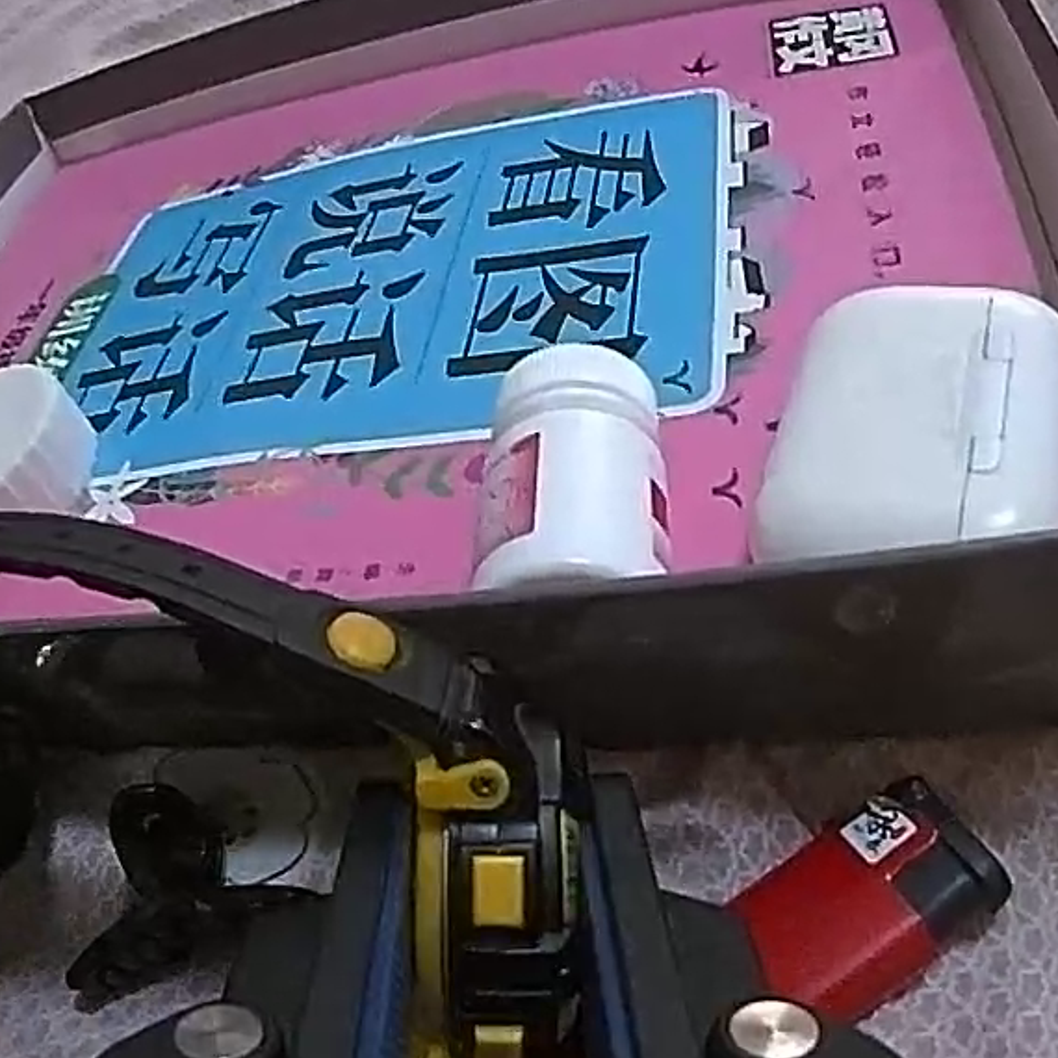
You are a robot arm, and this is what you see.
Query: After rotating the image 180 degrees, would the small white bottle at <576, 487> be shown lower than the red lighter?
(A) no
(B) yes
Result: (B) yes
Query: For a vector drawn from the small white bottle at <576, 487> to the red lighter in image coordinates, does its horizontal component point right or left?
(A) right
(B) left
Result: (A) right
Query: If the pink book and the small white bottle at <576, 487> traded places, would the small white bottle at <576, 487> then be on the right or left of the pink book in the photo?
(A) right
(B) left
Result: (A) right
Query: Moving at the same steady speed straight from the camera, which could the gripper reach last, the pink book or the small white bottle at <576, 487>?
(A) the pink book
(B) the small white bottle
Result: (A) the pink book
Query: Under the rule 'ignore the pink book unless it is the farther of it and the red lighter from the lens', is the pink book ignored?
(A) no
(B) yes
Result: (A) no
